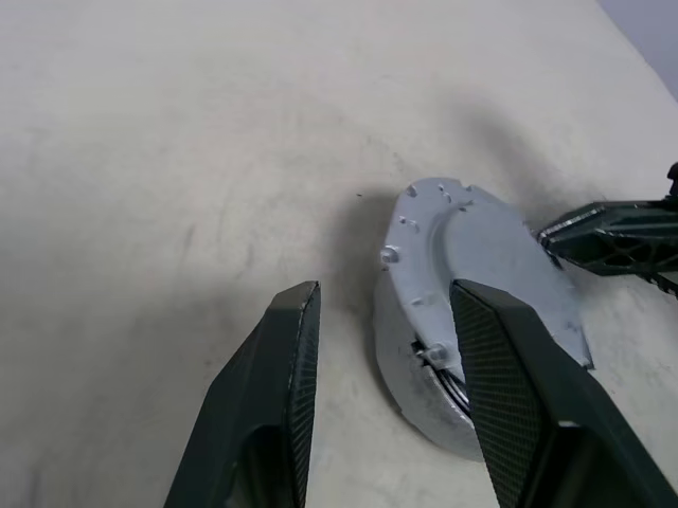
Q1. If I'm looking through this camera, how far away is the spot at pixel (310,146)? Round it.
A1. About 19 cm.

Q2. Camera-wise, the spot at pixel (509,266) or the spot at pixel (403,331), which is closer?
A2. The spot at pixel (403,331).

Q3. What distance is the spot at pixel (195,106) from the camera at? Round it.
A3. About 18 cm.

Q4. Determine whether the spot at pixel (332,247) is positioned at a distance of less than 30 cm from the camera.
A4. Yes.

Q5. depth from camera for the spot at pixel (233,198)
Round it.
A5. About 16 cm.

